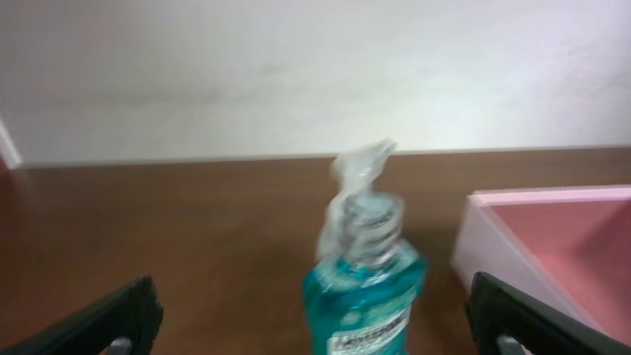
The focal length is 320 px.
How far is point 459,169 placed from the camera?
57.9 cm

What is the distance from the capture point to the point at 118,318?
7.6 cm

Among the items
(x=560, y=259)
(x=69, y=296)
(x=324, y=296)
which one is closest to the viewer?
(x=324, y=296)

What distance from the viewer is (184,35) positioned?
1.740 ft

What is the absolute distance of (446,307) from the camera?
12.47 inches

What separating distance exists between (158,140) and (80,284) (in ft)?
1.077

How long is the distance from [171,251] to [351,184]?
0.924 ft

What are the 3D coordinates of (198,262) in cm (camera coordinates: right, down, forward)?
(-13.9, 10.0, 37.9)

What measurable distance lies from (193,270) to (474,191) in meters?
0.429

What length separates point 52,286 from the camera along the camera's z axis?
35.1cm

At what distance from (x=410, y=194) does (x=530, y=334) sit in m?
0.449

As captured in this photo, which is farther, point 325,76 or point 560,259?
point 325,76

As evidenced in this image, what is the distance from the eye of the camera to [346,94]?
0.588 meters

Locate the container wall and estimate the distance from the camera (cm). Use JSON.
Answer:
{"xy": [483, 248], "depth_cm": 30.6}

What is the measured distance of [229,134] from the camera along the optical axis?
2.019 ft

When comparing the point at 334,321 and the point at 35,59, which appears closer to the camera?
the point at 334,321

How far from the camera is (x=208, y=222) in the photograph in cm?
45.2

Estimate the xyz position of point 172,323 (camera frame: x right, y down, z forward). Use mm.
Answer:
(-139, 140, 305)
